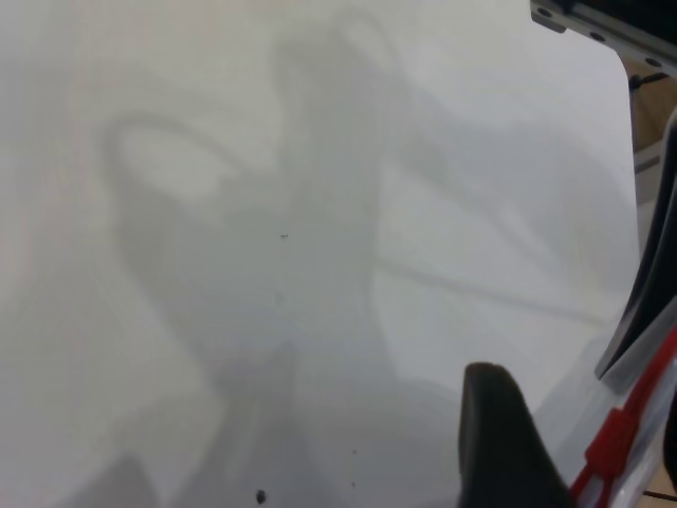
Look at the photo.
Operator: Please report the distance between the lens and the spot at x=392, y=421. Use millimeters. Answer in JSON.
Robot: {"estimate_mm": 289}
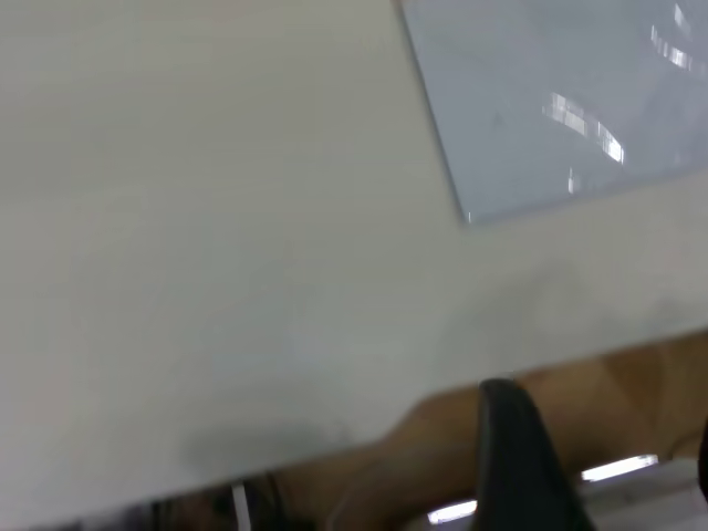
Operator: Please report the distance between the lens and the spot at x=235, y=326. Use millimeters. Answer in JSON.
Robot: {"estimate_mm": 516}
